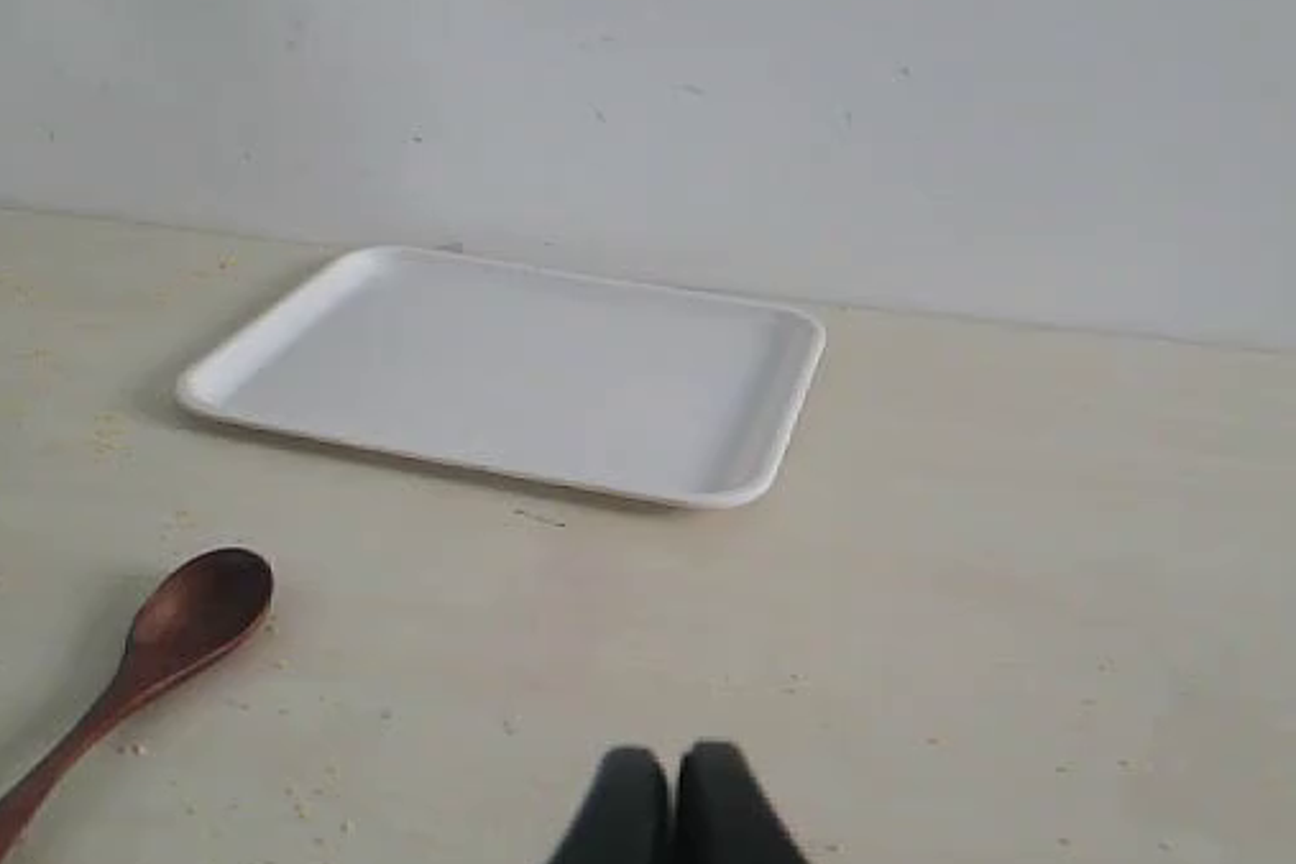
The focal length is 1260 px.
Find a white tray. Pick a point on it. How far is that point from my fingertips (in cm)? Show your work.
Where the fingertips would meet: pixel (676, 833), depth ≈ 12.0 cm
White tray: pixel (525, 369), depth ≈ 58.9 cm
Forward = object depth − fingertip depth = 58.9 − 12.0 = 46.9 cm
Right of the fingertips ≈ -7.3 cm
Down from the fingertips ≈ -9.2 cm
Distance = √(forward² + right² + down²) = √(46.9² + (-7.3)² + (-9.2)²) = 48.3 cm
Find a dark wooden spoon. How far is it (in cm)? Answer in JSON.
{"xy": [90, 717], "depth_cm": 37.3}
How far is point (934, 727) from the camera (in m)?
0.40
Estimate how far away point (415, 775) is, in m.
0.37
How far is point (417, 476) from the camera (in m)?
0.51
